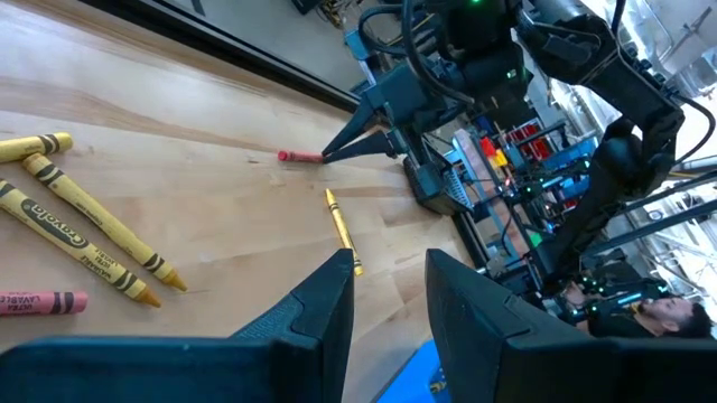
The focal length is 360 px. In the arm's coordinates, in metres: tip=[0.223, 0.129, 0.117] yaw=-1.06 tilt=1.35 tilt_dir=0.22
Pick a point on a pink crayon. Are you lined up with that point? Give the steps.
Pink crayon: at (18, 302)
Going straight down, the gripper lands at: (149, 386)
Gap right in the picture ≈ -0.063 m
Gap up in the picture ≈ 0.009 m
Picture right, in the arm's axes = (cos(yaw), sin(yaw)) = (cos(-1.06), sin(-1.06)) = (0.489, -0.872)
Picture up, in the arm's axes = (-sin(yaw), cos(yaw)) = (0.872, 0.489)
Move = gap right × picture right + gap up × picture up = -0.063 × (0.489, -0.872) + 0.009 × (0.872, 0.489) = (-0.023, 0.059) m
New position = tip + move = (0.223, 0.129) + (-0.023, 0.059) = (0.200, 0.188) m
Length of the move = √((-0.023)² + 0.059²) = 0.063 m
Lined up (within 0.02 m)? 0.063 ≥ 0.02, so no
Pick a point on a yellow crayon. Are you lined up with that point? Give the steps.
Yellow crayon: at (18, 205)
Going straight down, the gripper lands at: (149, 386)
Gap right in the picture ≈ -0.087 m
Gap up in the picture ≈ 0.044 m
Picture right, in the arm's axes = (cos(yaw), sin(yaw)) = (cos(-1.06), sin(-1.06)) = (0.489, -0.872)
Picture up, in the arm's axes = (-sin(yaw), cos(yaw)) = (0.872, 0.489)
Move = gap right × picture right + gap up × picture up = -0.087 × (0.489, -0.872) + 0.044 × (0.872, 0.489) = (-0.004, 0.097) m
New position = tip + move = (0.223, 0.129) + (-0.004, 0.097) = (0.219, 0.226) m
Length of the move = √((-0.004)² + 0.097²) = 0.097 m
Lined up (within 0.02 m)? 0.097 ≥ 0.02, so no
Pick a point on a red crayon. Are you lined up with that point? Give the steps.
Red crayon: at (287, 156)
Going straight down, the gripper lands at: (149, 386)
Gap right in the picture ≈ 0.032 m
Gap up in the picture ≈ 0.222 m
Picture right, in the arm's axes = (cos(yaw), sin(yaw)) = (cos(-1.06), sin(-1.06)) = (0.489, -0.872)
Picture up, in the arm's axes = (-sin(yaw), cos(yaw)) = (0.872, 0.489)
Move = gap right × picture right + gap up × picture up = 0.032 × (0.489, -0.872) + 0.222 × (0.872, 0.489) = (0.209, 0.081) m
New position = tip + move = (0.223, 0.129) + (0.209, 0.081) = (0.432, 0.210) m
Length of the move = √(0.209² + 0.081²) = 0.224 m
Lined up (within 0.02 m)? 0.224 ≥ 0.02, so no
